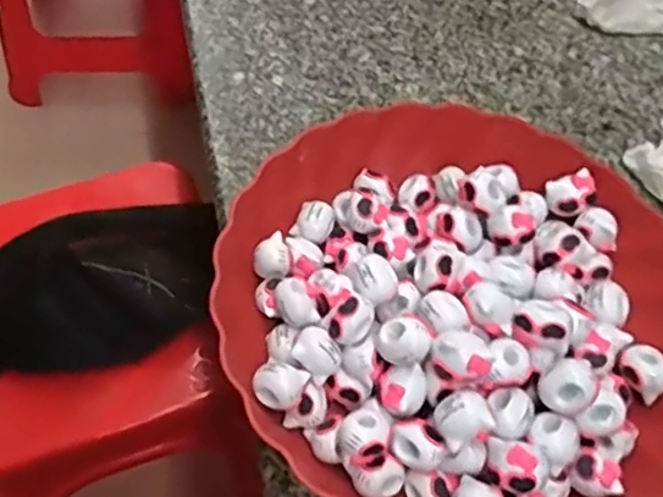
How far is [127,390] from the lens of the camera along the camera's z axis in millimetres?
664

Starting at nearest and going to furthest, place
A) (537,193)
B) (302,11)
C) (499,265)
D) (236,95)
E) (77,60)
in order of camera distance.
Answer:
(499,265)
(537,193)
(236,95)
(302,11)
(77,60)

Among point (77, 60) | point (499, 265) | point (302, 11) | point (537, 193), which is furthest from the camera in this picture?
point (77, 60)

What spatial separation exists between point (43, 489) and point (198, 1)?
0.470 meters

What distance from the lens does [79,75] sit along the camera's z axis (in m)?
1.477

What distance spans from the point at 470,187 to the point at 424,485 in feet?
0.510

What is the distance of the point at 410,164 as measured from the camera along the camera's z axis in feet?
1.472

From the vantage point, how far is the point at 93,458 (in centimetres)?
66.1

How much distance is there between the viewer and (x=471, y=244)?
410mm

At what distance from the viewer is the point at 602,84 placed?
53.2 cm

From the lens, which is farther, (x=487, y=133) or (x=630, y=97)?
(x=630, y=97)

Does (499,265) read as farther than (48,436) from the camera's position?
No

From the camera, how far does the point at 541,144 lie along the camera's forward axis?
43.5 centimetres

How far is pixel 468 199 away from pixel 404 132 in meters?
0.068

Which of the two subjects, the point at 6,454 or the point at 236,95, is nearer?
the point at 236,95

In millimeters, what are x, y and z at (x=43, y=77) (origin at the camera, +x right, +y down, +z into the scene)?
(-626, -372, 1454)

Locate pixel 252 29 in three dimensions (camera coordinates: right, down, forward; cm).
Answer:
(-6.0, -16.7, 52.7)

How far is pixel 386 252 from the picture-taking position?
38.2 centimetres

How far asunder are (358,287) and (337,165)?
0.097 meters

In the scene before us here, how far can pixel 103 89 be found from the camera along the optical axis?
1.501 metres

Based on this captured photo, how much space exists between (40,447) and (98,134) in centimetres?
104.2

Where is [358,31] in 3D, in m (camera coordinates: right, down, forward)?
(0.020, -0.166, 0.536)

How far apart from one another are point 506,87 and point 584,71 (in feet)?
0.202
